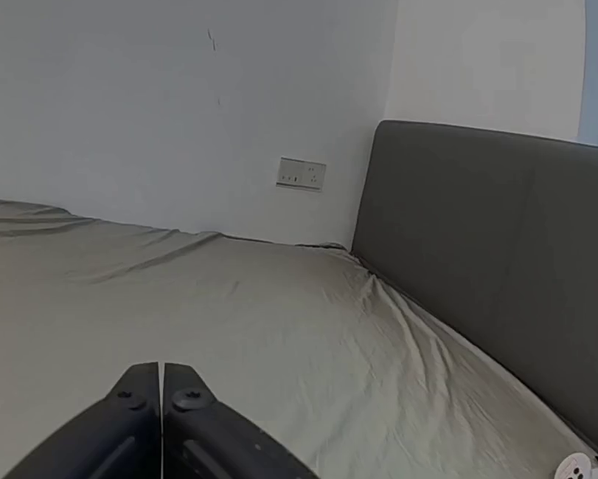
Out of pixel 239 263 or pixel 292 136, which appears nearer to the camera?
pixel 239 263

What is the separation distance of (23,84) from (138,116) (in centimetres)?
40.5

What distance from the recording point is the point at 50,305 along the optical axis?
2.286ft

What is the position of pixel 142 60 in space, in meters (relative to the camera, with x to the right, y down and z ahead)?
(-0.481, -0.574, 1.188)

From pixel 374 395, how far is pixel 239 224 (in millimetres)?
894

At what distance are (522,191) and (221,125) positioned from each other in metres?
0.941

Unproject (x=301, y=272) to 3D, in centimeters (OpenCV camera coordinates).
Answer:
(0.9, 10.0, 128.3)

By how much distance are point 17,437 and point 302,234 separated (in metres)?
1.267

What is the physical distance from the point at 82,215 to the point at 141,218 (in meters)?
0.202

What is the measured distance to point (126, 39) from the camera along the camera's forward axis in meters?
1.147

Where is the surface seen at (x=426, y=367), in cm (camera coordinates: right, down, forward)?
(28.1, 26.9, 86.6)

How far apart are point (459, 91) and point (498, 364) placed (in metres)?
0.765

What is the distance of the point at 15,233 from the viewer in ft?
3.105

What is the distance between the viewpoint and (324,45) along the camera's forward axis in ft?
4.584

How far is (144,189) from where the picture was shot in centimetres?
131.9

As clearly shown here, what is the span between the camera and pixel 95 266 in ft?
3.026

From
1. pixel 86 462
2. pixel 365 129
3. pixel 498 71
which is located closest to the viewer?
pixel 86 462

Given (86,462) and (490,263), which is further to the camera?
(490,263)

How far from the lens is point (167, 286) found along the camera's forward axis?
942mm

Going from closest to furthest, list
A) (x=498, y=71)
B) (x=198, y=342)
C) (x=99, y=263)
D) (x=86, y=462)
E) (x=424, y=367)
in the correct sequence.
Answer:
(x=86, y=462)
(x=198, y=342)
(x=424, y=367)
(x=99, y=263)
(x=498, y=71)

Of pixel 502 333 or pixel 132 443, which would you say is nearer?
pixel 132 443

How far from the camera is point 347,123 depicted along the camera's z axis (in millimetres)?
1515

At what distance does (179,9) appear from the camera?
1.179 m
